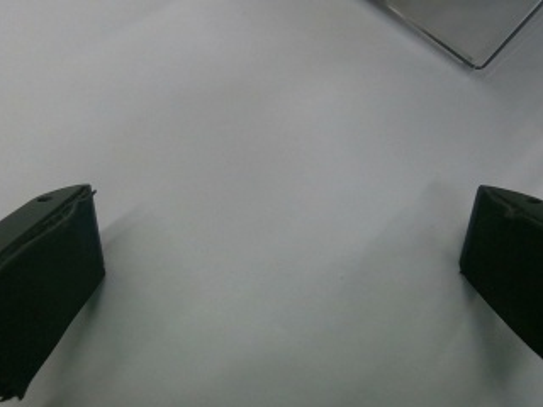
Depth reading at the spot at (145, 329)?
About 3.5 in.

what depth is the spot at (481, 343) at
About 3.2 in.

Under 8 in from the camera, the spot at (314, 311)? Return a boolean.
True

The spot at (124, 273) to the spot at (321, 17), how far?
About 4.3 in.

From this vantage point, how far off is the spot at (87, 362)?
About 3.2 in.

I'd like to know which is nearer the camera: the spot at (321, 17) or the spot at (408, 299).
The spot at (408, 299).

